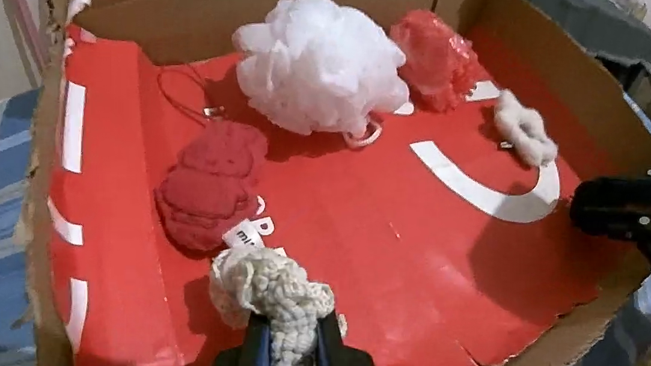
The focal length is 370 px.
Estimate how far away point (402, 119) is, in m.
0.23
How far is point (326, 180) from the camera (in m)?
0.19
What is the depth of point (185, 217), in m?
0.15
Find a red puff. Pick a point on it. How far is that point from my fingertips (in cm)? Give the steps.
Where the fingertips would meet: at (290, 322), depth ≈ 13.1 cm
Red puff: at (205, 196), depth ≈ 14.8 cm
Forward = object depth − fingertip depth = 14.8 − 13.1 = 1.7 cm
Right of the fingertips ≈ -3.5 cm
Down from the fingertips ≈ -4.7 cm
Total distance = √(forward² + right² + down²) = √(1.7² + (-3.5)² + (-4.7)²) = 6.1 cm
